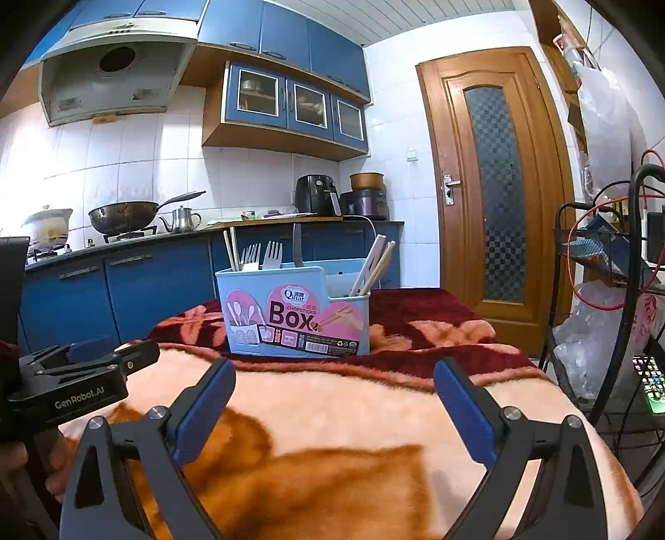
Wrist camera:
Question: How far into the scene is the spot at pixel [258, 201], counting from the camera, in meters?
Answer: ~1.42m

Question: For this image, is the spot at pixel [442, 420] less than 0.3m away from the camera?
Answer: yes

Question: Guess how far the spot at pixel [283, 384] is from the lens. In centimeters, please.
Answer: ~24cm

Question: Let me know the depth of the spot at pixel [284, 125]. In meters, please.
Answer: ~1.13m

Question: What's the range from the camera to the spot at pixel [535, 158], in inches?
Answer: ~36in

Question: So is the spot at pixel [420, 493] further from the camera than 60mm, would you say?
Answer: yes

